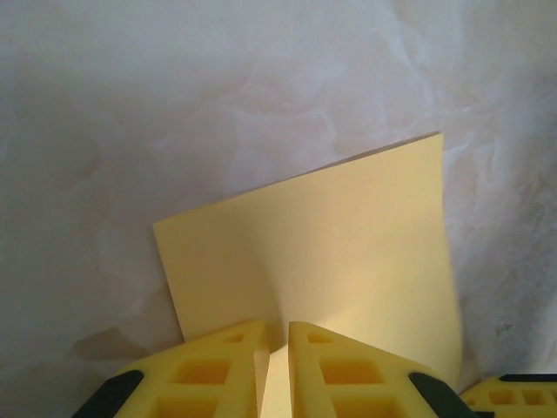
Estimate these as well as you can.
Tell me: the paper seen at [322, 236] or the marbled table seen at [218, 87], which is nearer the camera?
Out of the paper seen at [322, 236] and the marbled table seen at [218, 87], closest to the camera is the marbled table.
Length of the straight line joining the marbled table seen at [218, 87] and the paper seen at [322, 236]?
As the crow flies, the marbled table seen at [218, 87] to the paper seen at [322, 236] is 4.8 centimetres.
Say the depth of the point at [134, 266].
The photo places the point at [134, 266] at a depth of 7.2 centimetres.
Find the distance between the point at [519, 161] and the camera.
The distance from the camera to the point at [519, 161] comes out to 14.0 centimetres.
Depth estimate for the point at [76, 171], please.
Measured from the camera, the point at [76, 171] is 6.3 centimetres away.
Camera distance of the point at [265, 174]?
From the lens, the point at [265, 174] is about 8.3 centimetres away.
